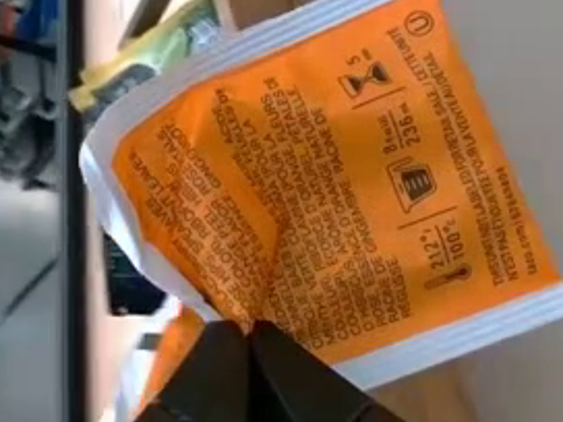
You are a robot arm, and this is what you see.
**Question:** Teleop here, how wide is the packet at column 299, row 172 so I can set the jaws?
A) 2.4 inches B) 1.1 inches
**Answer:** A

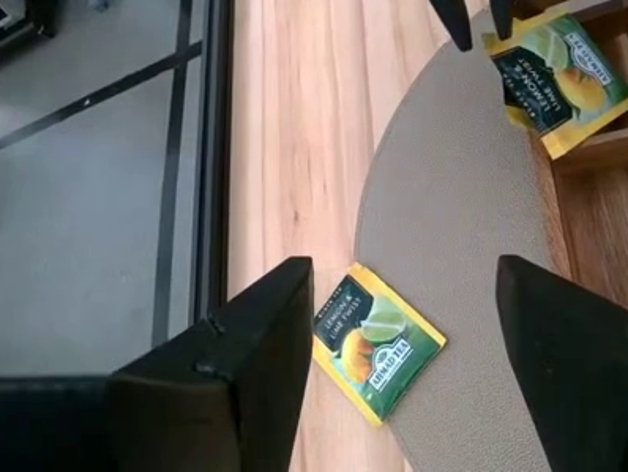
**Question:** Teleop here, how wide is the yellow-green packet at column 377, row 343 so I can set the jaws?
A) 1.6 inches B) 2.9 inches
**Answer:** B

